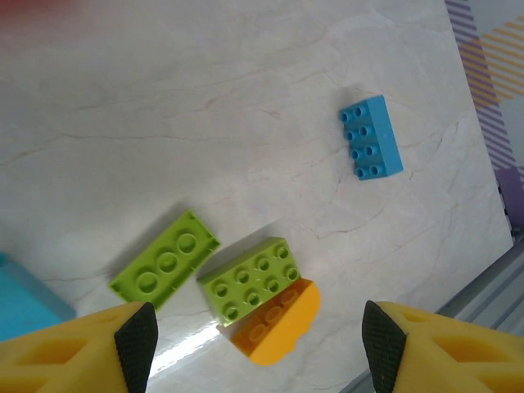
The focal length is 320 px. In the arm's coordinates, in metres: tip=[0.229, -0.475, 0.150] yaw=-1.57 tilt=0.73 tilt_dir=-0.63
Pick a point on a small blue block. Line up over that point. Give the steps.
Small blue block: at (368, 131)
Going straight down, the gripper lands at: (169, 276)
Error right in the image ~ 0.145 m
Error up in the image ~ 0.105 m
Image right, in the arm's axes = (cos(yaw), sin(yaw)) = (cos(-1.57), sin(-1.57)) = (0.001, -1.000)
Image up, in the arm's axes = (-sin(yaw), cos(yaw)) = (1.000, 0.001)
Move = error right * image right + error up * image up = 0.145 * (0.001, -1.000) + 0.105 * (1.000, 0.001) = (0.105, -0.145) m
New position = tip + move = (0.229, -0.475) + (0.105, -0.145) = (0.334, -0.620) m
Distance to move = sqrt(0.105**2 + (-0.145)**2) = 0.179 m
Already lined up (within 0.02 m)? 0.179 >= 0.02, so no
